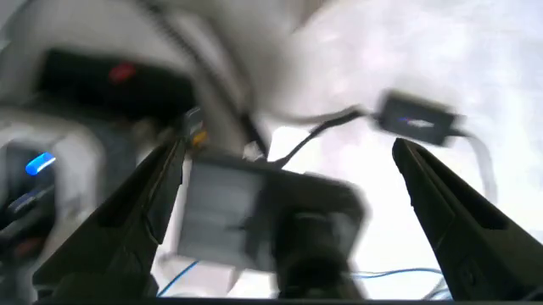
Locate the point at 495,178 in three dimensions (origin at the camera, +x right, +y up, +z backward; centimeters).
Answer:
(65.0, -7.6, -79.6)

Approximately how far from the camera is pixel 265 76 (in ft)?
2.365

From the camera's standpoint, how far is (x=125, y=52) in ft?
1.556

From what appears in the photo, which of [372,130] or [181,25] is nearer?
[181,25]

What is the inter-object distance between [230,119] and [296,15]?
1.135ft

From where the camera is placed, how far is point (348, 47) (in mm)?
700

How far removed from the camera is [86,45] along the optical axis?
1.545 feet

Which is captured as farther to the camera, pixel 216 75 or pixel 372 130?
pixel 372 130

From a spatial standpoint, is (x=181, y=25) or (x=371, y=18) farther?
(x=371, y=18)

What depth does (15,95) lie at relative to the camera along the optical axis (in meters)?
0.496

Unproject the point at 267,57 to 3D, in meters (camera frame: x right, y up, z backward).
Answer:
(-0.007, 0.242, -0.708)

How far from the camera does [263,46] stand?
0.701m

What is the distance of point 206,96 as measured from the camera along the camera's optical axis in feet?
1.644

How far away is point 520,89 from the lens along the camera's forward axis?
725mm

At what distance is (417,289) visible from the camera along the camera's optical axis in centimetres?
91.2

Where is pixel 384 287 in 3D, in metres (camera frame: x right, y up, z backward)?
(0.377, -0.449, -0.912)

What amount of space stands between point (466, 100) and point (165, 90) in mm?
745

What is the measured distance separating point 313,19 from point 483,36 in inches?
16.87

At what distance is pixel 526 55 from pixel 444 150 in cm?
30.2

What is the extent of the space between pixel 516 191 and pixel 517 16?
1.583 ft

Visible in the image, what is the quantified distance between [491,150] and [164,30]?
877 mm
